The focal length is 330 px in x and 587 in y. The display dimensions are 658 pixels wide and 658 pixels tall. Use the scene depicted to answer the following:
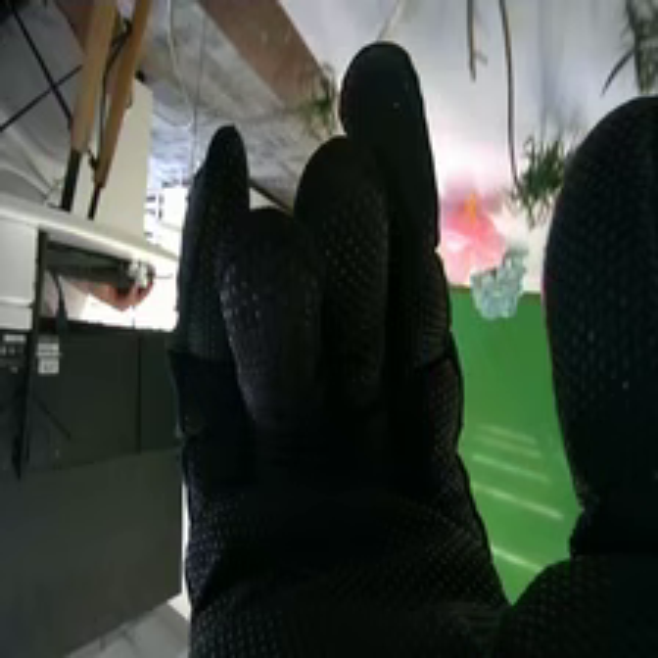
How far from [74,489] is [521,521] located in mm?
1298

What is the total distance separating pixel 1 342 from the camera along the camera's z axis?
52.0 centimetres

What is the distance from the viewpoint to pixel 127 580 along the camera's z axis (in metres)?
0.633

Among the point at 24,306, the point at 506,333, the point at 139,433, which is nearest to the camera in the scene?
the point at 24,306

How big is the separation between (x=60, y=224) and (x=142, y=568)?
1.272ft

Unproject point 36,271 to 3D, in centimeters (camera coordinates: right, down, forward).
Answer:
(-46.3, -4.9, 51.6)

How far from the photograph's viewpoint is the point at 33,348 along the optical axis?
542 mm

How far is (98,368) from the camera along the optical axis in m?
0.624

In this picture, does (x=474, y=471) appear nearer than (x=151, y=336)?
No

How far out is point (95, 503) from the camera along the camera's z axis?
60.6 centimetres

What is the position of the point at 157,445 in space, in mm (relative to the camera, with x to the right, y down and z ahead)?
(-359, 137, 678)

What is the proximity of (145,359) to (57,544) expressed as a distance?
225mm

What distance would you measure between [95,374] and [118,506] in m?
0.148

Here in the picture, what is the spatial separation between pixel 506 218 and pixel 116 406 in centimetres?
68.7

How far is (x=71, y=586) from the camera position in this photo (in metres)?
0.578

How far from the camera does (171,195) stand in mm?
3103

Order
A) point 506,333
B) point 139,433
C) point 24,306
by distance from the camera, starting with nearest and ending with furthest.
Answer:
point 24,306 → point 139,433 → point 506,333

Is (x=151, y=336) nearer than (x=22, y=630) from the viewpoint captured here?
No

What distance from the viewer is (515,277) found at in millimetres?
282

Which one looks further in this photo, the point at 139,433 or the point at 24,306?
the point at 139,433

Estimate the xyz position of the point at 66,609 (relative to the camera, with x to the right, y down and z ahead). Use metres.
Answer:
(-0.461, 0.276, 0.571)

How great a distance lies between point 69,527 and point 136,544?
0.368 ft

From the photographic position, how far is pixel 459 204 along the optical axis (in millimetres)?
220
